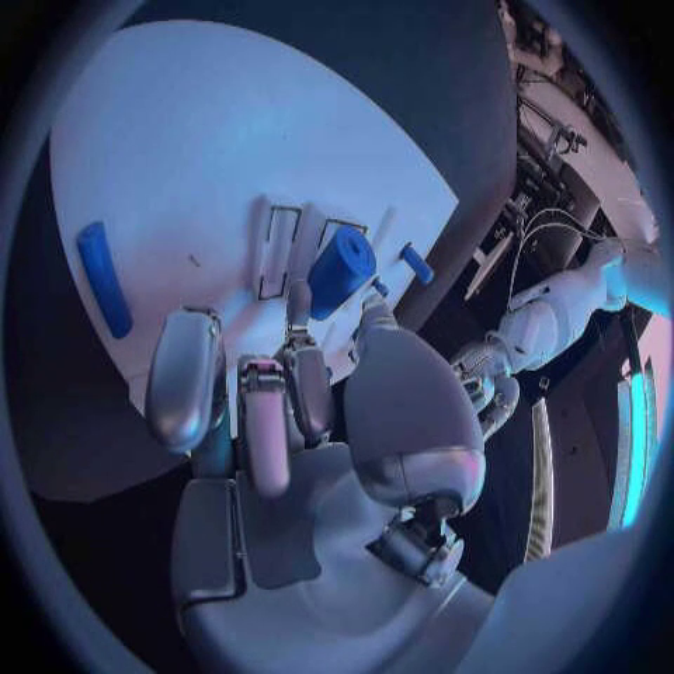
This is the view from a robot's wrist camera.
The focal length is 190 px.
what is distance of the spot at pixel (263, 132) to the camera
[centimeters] 6.9 cm.
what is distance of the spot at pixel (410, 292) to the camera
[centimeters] 35.0 cm.
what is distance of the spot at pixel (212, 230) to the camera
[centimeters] 8.7 cm.
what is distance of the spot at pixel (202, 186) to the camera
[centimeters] 6.9 cm.
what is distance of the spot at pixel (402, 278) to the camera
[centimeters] 27.3 cm.
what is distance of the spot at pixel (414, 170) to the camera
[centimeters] 13.9 cm.
